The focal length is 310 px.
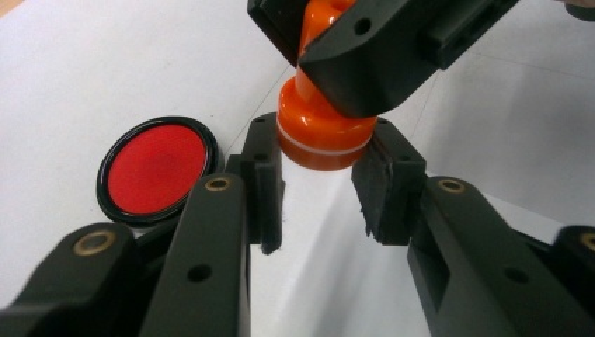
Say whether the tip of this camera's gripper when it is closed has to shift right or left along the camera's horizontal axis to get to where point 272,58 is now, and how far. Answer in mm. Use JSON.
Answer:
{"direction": "left", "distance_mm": 22}

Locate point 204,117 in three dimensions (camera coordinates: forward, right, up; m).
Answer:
(0.194, -0.060, 0.033)

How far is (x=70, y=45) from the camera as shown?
0.826ft

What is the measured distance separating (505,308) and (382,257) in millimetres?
96

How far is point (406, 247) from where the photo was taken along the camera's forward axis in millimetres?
139

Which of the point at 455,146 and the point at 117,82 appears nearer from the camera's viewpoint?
the point at 455,146

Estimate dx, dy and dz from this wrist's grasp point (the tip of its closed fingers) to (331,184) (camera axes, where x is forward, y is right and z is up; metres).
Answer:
(0.053, 0.013, -0.013)

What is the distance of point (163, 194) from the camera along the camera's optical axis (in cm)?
15.6

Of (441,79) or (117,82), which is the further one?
(117,82)

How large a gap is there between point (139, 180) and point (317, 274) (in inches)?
4.15

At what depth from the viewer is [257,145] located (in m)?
0.077

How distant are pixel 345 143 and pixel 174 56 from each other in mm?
201

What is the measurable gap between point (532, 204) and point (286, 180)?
119 mm

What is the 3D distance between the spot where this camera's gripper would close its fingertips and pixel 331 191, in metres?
0.055

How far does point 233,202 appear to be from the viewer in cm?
6.3

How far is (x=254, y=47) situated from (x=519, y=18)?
18.3 centimetres

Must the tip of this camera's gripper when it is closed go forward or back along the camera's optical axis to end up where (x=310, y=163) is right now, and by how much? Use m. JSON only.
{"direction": "back", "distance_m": 0.029}

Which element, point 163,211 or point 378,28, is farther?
point 163,211

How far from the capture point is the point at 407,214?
84 millimetres

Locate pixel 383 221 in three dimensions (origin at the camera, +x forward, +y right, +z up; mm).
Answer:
(86, 24, -15)

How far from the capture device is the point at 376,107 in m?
0.062

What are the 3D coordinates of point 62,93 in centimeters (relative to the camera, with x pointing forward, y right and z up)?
(22.4, -17.4, 5.6)

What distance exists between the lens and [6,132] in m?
0.210

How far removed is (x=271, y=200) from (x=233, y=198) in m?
0.011

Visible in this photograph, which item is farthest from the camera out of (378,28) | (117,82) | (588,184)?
(117,82)

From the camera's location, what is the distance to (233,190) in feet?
0.219

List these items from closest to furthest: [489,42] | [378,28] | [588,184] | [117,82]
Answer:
[378,28] < [588,184] < [489,42] < [117,82]
